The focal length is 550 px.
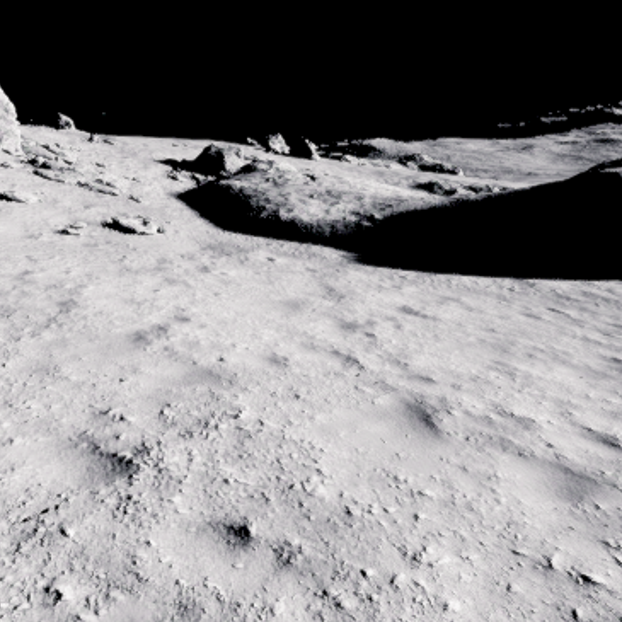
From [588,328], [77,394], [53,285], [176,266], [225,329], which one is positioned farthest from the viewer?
[176,266]

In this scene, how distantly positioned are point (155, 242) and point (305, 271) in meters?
4.87

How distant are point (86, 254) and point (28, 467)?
10.5m

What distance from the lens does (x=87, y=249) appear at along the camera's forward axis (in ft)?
48.0

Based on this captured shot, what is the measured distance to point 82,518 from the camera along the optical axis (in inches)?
145

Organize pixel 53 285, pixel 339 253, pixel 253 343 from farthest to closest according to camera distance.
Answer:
pixel 339 253
pixel 53 285
pixel 253 343

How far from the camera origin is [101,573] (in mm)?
3183

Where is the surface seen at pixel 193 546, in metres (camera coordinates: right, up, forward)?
(-0.77, -1.55, 3.47)

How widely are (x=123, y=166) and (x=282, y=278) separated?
20673mm

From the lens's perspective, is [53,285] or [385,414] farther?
[53,285]

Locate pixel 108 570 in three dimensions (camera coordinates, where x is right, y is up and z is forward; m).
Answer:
(-1.22, -1.58, 3.21)

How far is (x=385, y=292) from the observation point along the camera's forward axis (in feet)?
46.8

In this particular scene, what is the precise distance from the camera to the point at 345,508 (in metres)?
3.97

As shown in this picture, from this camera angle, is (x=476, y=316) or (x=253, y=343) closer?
(x=253, y=343)

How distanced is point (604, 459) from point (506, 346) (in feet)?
14.7

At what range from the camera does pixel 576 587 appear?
325cm

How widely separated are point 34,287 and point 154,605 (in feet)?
28.7

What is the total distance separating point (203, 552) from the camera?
341 cm

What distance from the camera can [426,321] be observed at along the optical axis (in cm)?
1110

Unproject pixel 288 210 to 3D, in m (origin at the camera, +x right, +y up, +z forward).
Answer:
(-0.87, 4.11, 23.58)

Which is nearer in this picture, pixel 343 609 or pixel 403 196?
pixel 343 609

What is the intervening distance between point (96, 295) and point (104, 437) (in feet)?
18.9

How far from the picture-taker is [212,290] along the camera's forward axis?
11.7m
